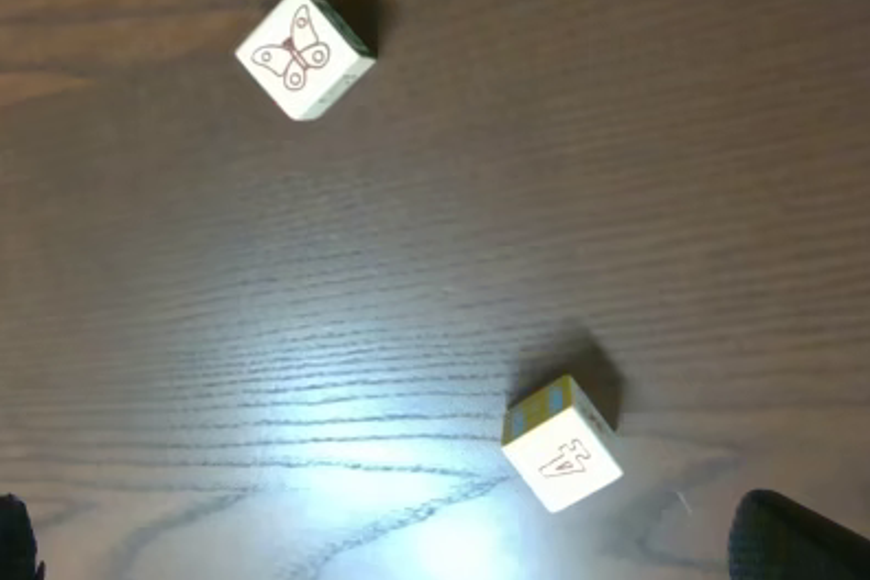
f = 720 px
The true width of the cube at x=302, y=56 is 0.03 metres.
